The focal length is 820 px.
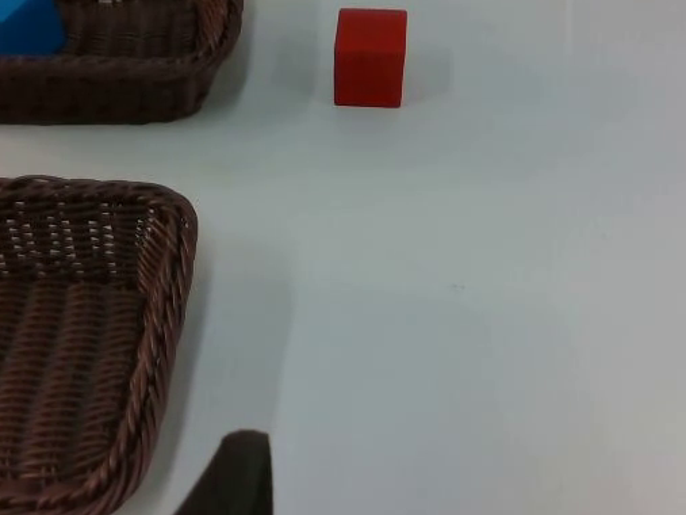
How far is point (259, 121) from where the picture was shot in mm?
591

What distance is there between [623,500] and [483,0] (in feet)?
1.414

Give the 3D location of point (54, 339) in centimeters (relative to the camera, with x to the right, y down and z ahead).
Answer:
(-16.1, 4.6, 45.7)

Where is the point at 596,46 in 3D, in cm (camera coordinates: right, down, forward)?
(19.2, -16.1, 64.4)

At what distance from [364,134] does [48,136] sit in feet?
0.737

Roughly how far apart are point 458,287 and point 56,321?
0.767 feet

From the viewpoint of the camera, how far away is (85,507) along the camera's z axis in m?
0.343

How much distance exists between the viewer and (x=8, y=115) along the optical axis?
1.892 ft

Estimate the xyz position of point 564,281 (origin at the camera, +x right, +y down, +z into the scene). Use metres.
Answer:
(0.131, 0.014, 0.497)

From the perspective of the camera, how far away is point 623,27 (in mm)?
661

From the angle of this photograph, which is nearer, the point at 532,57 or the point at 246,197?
the point at 246,197

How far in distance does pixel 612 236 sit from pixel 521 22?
0.748ft

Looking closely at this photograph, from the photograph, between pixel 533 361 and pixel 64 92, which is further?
pixel 64 92

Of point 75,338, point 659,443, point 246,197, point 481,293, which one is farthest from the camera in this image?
point 246,197

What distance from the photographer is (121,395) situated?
431 millimetres

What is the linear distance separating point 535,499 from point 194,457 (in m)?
0.171

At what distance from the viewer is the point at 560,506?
406 mm

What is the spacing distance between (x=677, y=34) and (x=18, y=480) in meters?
0.562

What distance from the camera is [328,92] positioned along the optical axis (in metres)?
0.611

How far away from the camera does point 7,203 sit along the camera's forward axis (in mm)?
457

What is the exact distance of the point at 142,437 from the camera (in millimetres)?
362

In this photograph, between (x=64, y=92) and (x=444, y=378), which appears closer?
(x=444, y=378)

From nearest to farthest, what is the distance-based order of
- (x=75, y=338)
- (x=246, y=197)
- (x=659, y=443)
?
(x=659, y=443) → (x=75, y=338) → (x=246, y=197)
